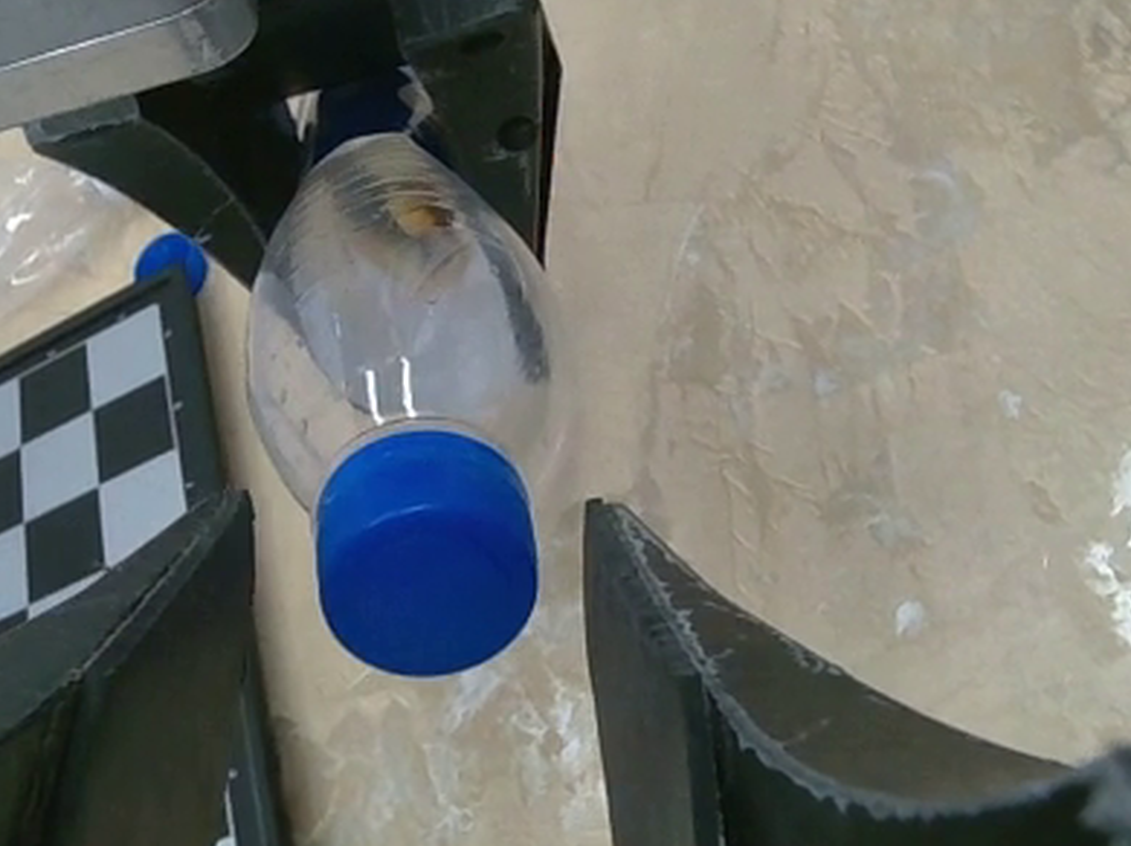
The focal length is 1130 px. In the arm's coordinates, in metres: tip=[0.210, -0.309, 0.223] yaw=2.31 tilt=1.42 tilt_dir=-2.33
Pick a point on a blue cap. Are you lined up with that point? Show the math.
Blue cap: pixel (421, 514)
Spot straight below the gripper: (414, 534)
Offset right in the image ≈ 0.005 m
Offset up in the image ≈ 0.000 m
Image right, in the arm's axes = (cos(yaw), sin(yaw)) = (cos(2.31), sin(2.31)) = (-0.674, 0.739)
Image up, in the arm's axes = (-sin(yaw), cos(yaw)) = (-0.739, -0.674)
Move = offset right × image right + offset up × image up = 0.005 × (-0.674, 0.739) + 0.000 × (-0.739, -0.674) = (-0.003, 0.004) m
New position = tip + move = (0.210, -0.309) + (-0.003, 0.004) = (0.207, -0.305) m
Distance to move = √((-0.003)² + 0.004²) = 0.005 m
Lined up (within 0.02 m)? 0.005 < 0.02, so yes
